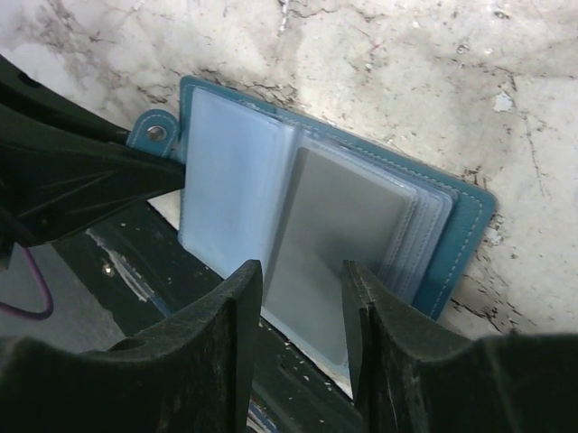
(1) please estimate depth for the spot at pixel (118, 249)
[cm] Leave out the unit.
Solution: 30.8
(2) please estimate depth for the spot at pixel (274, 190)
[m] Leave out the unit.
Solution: 0.181
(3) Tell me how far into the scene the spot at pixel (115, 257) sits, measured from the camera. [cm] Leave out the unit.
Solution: 31.2
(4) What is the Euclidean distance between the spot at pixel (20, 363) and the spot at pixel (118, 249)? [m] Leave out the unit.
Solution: 0.294
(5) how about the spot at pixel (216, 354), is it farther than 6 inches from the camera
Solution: no
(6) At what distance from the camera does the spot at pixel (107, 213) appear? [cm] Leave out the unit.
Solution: 21.4
